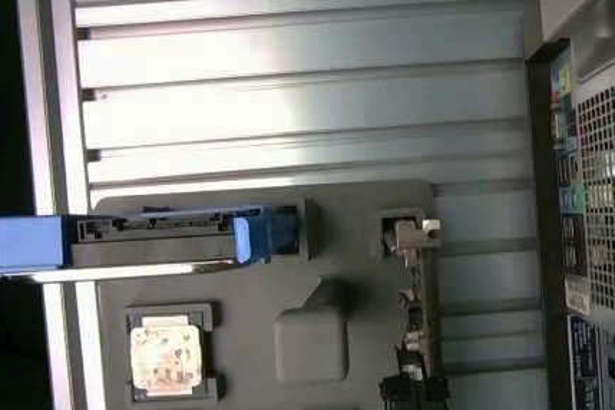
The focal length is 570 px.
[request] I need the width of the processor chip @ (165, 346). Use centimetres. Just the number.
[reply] 4.5
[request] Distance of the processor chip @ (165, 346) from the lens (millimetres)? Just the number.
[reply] 348
